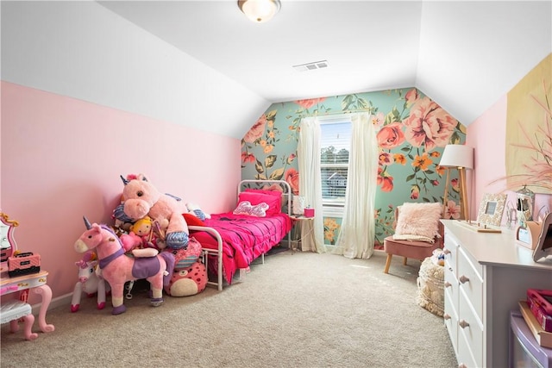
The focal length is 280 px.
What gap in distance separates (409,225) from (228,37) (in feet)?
9.29

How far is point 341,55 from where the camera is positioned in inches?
114

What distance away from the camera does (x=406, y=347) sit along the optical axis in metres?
1.87

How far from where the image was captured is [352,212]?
405 centimetres

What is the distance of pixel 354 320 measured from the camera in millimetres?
2232

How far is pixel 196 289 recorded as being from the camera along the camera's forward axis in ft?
8.76

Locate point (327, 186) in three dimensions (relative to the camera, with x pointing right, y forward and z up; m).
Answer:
(0.82, 4.46, -0.04)

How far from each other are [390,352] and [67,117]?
3.13m

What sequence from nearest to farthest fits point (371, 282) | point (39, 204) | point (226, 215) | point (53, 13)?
point (53, 13) < point (39, 204) < point (371, 282) < point (226, 215)

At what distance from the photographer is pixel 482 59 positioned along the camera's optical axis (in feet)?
6.83

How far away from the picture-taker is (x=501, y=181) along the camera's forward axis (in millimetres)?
2297

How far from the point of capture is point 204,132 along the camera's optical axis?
13.5 feet

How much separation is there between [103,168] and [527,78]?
351 cm

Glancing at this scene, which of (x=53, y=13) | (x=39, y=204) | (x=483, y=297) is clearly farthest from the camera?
(x=39, y=204)

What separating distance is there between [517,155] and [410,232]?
1.53 metres

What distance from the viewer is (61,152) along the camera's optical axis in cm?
241

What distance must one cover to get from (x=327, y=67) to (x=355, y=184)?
167 cm

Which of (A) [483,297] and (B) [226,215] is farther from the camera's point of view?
(B) [226,215]

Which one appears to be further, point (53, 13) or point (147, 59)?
point (147, 59)

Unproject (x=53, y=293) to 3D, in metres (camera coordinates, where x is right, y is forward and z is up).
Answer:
(-1.90, 2.39, -0.94)

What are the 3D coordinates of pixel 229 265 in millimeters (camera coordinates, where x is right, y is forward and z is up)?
(-460, 2791, -817)

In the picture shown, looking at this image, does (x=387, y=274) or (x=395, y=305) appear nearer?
(x=395, y=305)

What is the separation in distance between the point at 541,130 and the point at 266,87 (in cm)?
302
